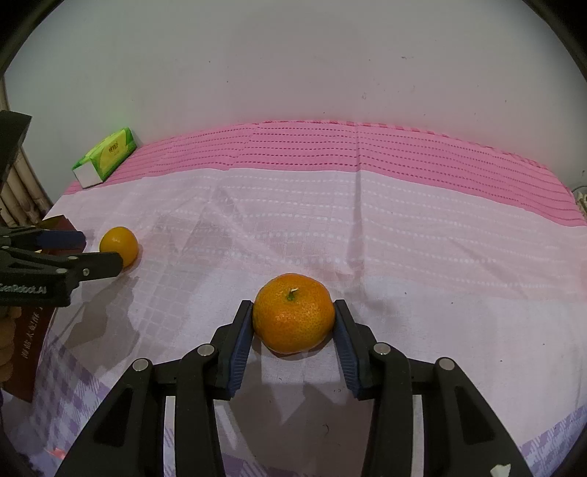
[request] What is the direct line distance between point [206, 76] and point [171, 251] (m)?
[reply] 0.302 metres
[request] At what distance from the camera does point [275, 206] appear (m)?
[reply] 0.186 metres
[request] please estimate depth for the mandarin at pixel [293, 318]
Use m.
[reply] 0.093 metres
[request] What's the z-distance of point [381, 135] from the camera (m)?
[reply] 0.261 metres
